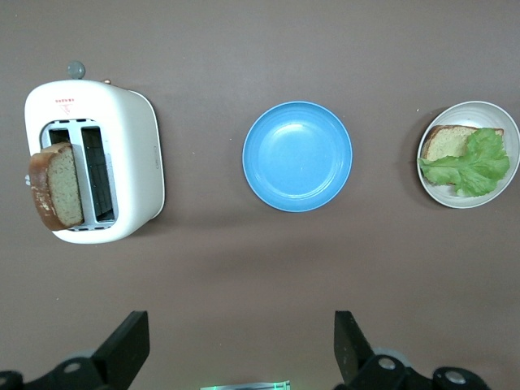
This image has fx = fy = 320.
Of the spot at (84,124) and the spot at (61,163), the spot at (84,124) is lower.
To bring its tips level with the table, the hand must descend forty-four centimetres.
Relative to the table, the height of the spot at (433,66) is zero centimetres.
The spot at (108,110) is sixteen centimetres above the table.
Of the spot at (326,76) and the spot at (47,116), the spot at (326,76) is lower.
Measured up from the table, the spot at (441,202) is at two centimetres.
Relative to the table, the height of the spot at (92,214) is sixteen centimetres.
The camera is fifty-nine centimetres above the table.
